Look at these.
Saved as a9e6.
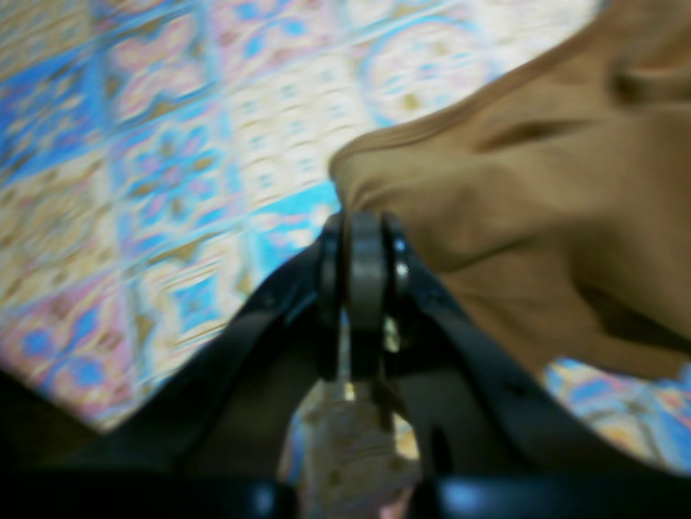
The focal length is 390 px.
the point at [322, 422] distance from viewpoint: 22.2 cm
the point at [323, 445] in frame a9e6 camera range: 21.9 cm
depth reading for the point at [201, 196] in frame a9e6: 26.5 cm
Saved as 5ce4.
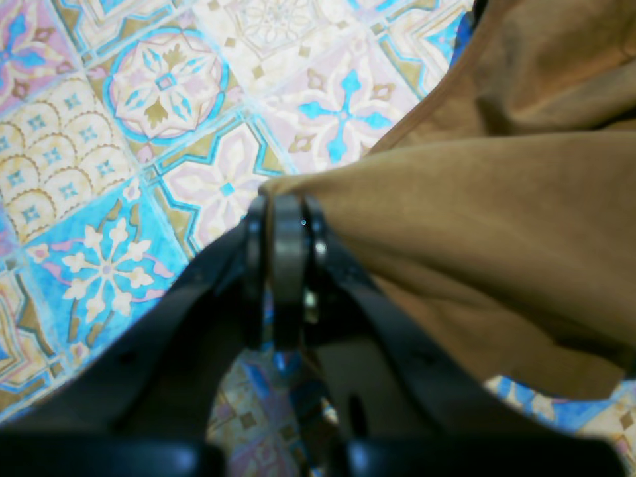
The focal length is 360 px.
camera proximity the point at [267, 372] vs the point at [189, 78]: The point at [267, 372]
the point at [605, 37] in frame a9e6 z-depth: 21.7 cm
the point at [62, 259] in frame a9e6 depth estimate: 26.9 cm
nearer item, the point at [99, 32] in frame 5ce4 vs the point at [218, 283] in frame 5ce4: The point at [218, 283] in frame 5ce4
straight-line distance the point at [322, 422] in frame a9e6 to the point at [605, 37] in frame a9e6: 27.3 cm
